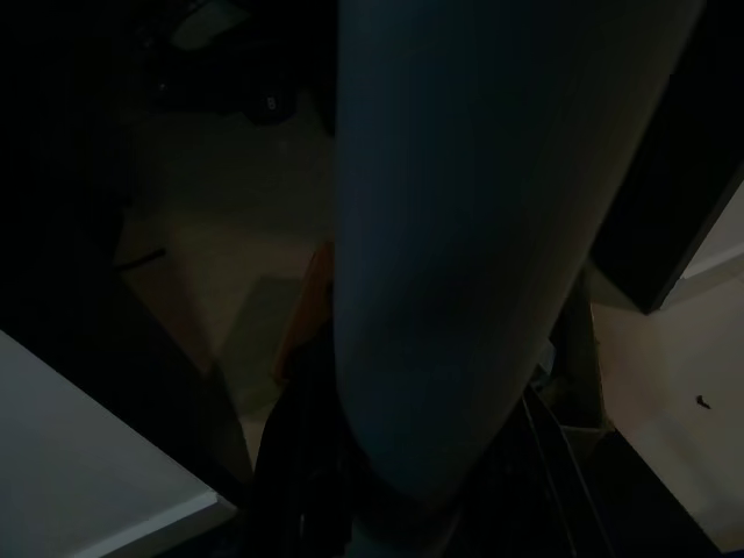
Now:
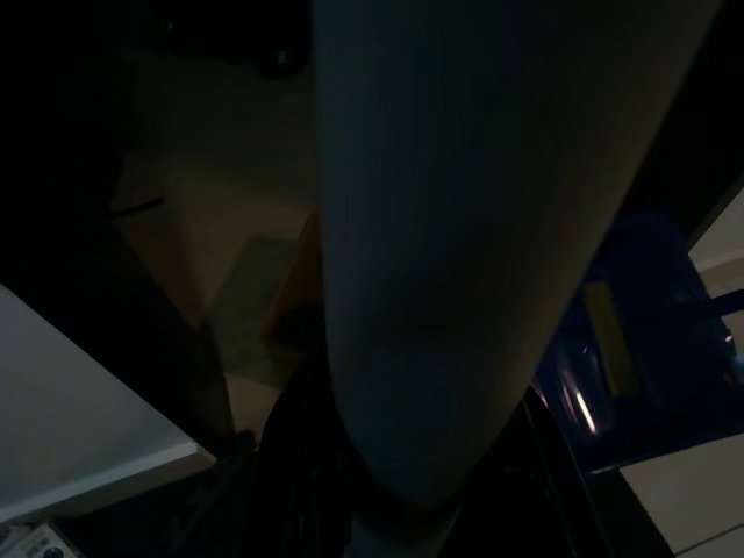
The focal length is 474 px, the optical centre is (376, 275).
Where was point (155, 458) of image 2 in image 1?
[173, 513]
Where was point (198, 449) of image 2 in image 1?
[217, 498]
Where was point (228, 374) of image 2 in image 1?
[242, 419]
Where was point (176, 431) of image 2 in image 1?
[193, 481]
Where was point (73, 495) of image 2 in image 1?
out of view
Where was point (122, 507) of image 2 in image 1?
out of view
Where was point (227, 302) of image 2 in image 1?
[236, 346]
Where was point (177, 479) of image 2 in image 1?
[198, 533]
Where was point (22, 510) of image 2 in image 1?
out of view
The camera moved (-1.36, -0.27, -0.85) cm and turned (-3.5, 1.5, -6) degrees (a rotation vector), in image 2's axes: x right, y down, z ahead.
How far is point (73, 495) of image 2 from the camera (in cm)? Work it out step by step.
In image 1: out of view, so can't triangulate
Depth ≈ 60.4 cm
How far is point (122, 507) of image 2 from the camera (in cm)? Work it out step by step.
In image 1: out of view, so can't triangulate
Depth ≈ 66.1 cm
